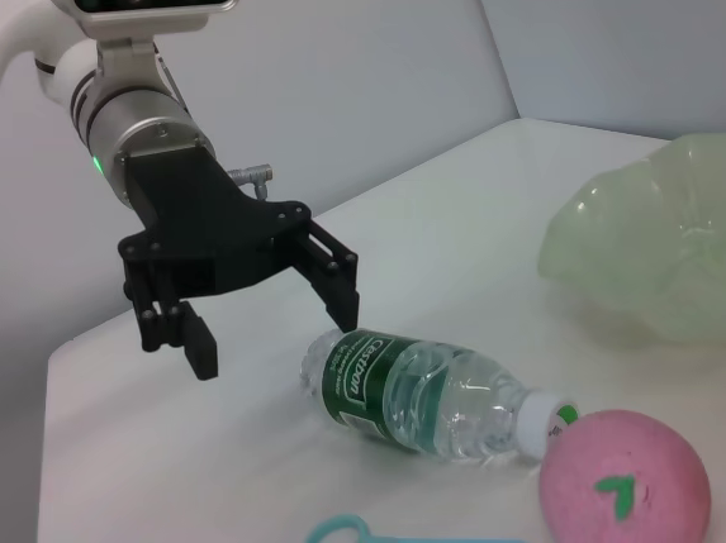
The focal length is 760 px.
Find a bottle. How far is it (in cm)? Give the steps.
Position in the image: (441, 400)
Edges: (423, 451), (451, 346)
Apparent span = sqrt((451 - 423)^2 + (451 - 346)^2) = 109 px
Real span ≈ 5.8 cm
Depth = focal length * real span / apparent span = 760 * 5.8 / 109 = 40.4 cm
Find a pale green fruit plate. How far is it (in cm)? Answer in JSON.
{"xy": [683, 239], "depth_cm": 52.6}
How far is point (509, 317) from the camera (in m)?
0.537
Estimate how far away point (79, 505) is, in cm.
51.9
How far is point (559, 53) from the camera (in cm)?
81.2
